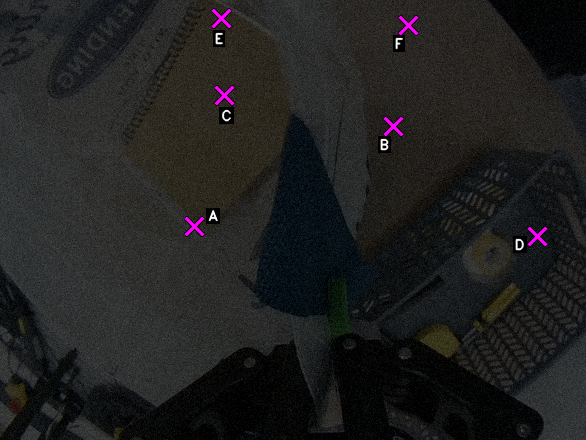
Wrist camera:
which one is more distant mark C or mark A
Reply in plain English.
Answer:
Mark A, I'd say.
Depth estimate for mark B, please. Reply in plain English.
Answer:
Around 33.8 centimetres.
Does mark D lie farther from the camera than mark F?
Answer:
yes
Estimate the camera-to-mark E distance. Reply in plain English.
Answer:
Maybe 27.7 centimetres.
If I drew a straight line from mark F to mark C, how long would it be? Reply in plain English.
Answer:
Best guess: 21.5 centimetres.
